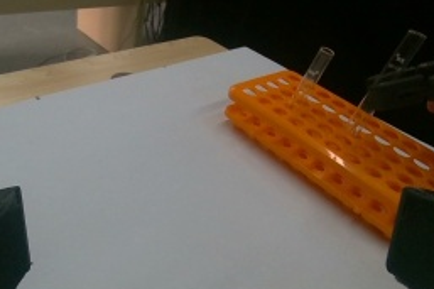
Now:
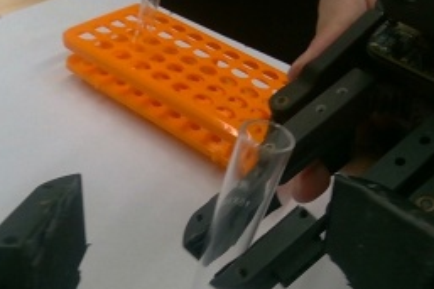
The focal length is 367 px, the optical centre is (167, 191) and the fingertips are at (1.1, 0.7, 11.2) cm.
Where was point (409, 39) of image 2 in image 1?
out of view
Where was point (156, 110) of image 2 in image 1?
[304, 160]
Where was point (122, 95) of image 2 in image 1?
[273, 144]
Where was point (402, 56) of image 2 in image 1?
out of view
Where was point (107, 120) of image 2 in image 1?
[256, 163]
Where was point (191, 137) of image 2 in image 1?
[336, 189]
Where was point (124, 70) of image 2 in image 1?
[281, 123]
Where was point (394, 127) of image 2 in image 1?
out of view
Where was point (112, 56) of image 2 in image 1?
[271, 111]
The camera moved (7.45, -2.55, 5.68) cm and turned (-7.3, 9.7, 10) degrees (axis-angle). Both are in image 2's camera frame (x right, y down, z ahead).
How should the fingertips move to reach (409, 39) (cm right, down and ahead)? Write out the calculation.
Same point in image 1: out of view, so can't triangulate
Depth ~ 12.3 cm
Right of the camera = (x - centre x) * depth / focal length = (409 - 167) * 12.3 / 367 = 8.1 cm
Down from the camera = (y - centre y) * depth / focal length = (39 - 191) * 12.3 / 367 = -5.1 cm
From the fingertips = (right, down, depth) - fingertips = (8.1, -5.1, 12.3) - (1.1, 0.7, 11.2) = (7.0, -5.8, 1.1) cm
Between the fingers? no
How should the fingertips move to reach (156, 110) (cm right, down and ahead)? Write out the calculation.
Same point in image 1: (304, 160)
Lens distortion: small
With the camera's turn undone = (304, 160) rotated by (7.3, -9.7, -10) degrees = (228, 97)
Disparity in x = 228 - 156 = 72 px
Pixels from centre = 228 - 167 = 61 px
Depth = (focal length * move right - pixels from centre * move ahead) / disparity = (367 * 7.45 - 61 * 5.68) / 72 = (2734.15 - 346.48) / 72 = 2387.67 / 72 = 33.2 cm
Right of the camera = (x - centre x) * depth / focal length = (156 - 167) * 33.2 / 367 = -1.0 cm
Down from the camera = (y - centre y) * depth / focal length = (110 - 191) * 33.2 / 367 = -7.3 cm
From the fingertips = (right, down, depth) - fingertips = (-1.0, -7.3, 33.2) - (1.1, 0.7, 11.2) = (-2.1, -8.0, 22.0) cm
Between the fingers? no
